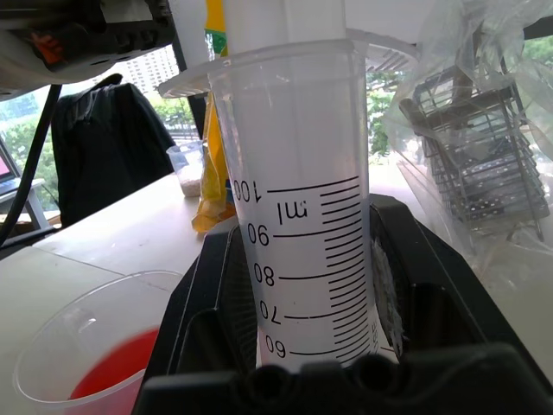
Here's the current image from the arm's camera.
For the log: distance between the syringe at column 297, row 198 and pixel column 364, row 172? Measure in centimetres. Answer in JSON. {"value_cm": 1.8}
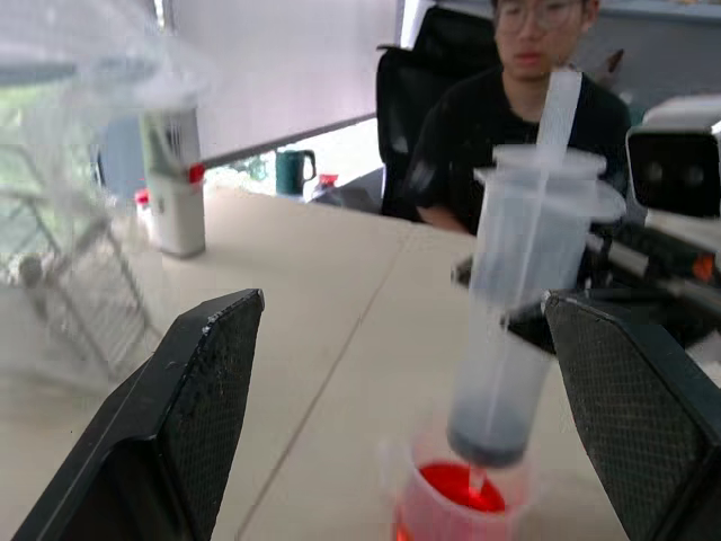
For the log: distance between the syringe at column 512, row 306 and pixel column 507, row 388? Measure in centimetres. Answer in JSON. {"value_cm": 4.0}
